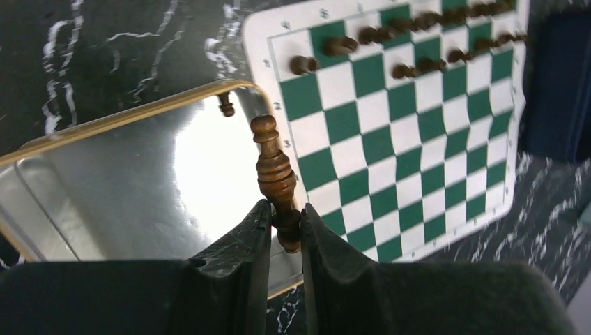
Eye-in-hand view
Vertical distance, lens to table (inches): 10.3
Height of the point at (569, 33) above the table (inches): 1.2
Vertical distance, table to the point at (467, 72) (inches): 0.0
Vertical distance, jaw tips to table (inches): 5.3
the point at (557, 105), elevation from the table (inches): 1.3
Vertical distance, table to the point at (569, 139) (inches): 2.0
